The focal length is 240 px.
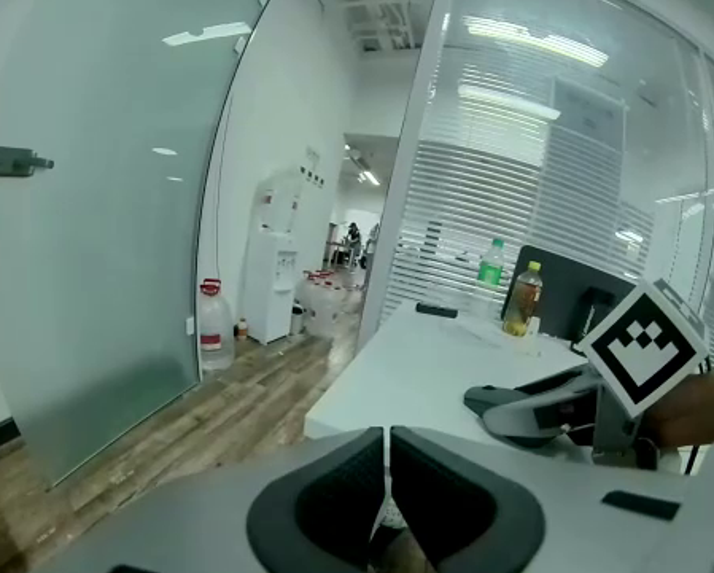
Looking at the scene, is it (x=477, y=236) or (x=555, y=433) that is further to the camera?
(x=477, y=236)

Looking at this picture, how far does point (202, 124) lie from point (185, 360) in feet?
3.639

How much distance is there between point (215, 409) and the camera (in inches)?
40.97

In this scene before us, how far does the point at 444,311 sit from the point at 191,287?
44.62 inches

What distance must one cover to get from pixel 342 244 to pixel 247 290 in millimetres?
1577

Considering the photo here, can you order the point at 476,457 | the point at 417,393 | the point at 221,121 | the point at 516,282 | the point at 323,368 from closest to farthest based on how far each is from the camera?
the point at 476,457, the point at 417,393, the point at 516,282, the point at 221,121, the point at 323,368

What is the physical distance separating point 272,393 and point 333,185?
2316 millimetres

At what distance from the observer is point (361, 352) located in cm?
31.9

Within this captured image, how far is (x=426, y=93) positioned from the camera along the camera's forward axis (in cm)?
65.0

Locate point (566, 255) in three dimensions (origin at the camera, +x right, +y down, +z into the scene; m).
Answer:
(0.661, -0.117, 0.603)

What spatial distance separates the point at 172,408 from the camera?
3.167 feet

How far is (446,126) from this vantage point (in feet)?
2.274

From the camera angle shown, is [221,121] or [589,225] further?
[221,121]

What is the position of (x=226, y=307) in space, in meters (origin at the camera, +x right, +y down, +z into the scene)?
(-0.787, 0.117, 1.373)

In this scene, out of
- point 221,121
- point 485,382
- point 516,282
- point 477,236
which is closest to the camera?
point 485,382

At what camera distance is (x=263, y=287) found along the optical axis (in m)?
1.726

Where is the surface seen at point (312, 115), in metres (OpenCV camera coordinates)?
(-0.430, -1.567, 1.995)

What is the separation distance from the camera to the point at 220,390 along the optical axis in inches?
46.88

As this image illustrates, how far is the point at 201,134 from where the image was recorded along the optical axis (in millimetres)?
887

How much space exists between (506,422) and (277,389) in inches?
54.39

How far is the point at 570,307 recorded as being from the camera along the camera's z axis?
0.546m

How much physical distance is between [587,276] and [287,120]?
2137mm
